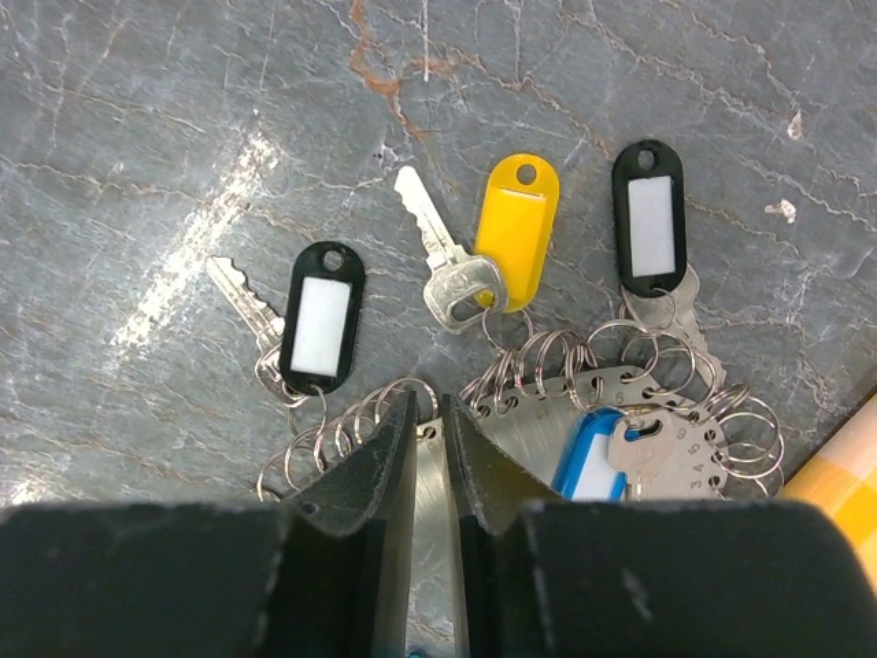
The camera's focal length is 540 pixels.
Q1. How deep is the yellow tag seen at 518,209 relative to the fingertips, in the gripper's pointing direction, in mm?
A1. 51 millimetres

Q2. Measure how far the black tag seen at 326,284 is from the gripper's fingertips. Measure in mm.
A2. 49 millimetres

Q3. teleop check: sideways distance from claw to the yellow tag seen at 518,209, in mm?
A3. 27 millimetres to the right

